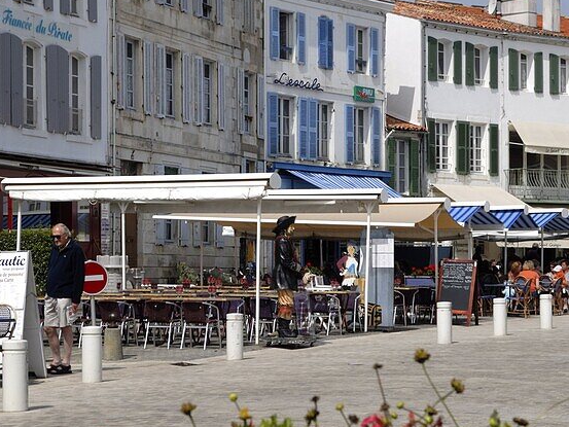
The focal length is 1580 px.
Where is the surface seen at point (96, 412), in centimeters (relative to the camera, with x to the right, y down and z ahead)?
(-164, 173, 1367)

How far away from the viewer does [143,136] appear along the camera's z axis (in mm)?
38891

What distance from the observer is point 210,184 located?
77.5 feet

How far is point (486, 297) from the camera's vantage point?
37.0m

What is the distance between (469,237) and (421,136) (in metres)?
19.1

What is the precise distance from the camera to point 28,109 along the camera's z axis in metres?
33.6

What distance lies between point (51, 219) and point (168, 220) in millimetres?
6486

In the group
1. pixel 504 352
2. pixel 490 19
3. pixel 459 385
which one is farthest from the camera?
pixel 490 19

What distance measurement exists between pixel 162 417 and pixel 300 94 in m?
34.6

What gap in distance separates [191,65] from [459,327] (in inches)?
561

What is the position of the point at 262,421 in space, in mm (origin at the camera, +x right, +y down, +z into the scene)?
(-51, 491, 3721)

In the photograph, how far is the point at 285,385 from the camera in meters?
16.2

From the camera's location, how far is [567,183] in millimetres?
58449

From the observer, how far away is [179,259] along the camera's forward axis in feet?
134

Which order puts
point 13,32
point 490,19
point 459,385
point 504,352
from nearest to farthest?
point 459,385, point 504,352, point 13,32, point 490,19

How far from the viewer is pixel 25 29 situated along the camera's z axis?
33.5 metres

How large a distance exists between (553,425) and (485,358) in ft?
26.1

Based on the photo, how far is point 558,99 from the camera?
192 feet

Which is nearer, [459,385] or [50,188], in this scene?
[459,385]

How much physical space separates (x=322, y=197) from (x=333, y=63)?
2485 centimetres

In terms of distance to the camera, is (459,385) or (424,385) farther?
(424,385)

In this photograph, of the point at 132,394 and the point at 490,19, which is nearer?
the point at 132,394

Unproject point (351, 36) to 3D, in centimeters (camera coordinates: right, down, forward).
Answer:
(210, -558, 5008)
